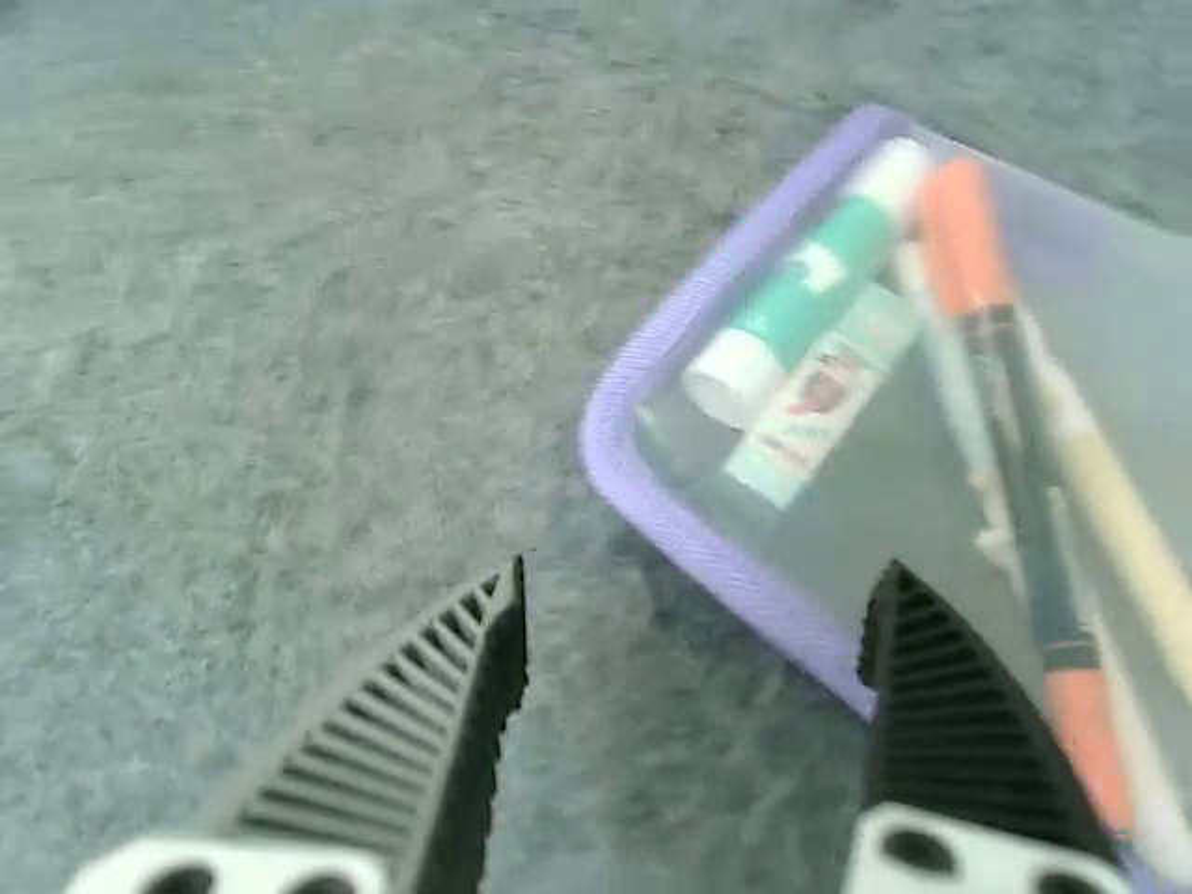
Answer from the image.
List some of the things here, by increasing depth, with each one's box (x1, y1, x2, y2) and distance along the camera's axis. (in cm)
1. beige pencil: [1023, 315, 1192, 702]; 17.5 cm
2. green glue stick: [682, 138, 931, 430]; 17.9 cm
3. clear purple-trimmed pouch: [581, 106, 1192, 890]; 17.9 cm

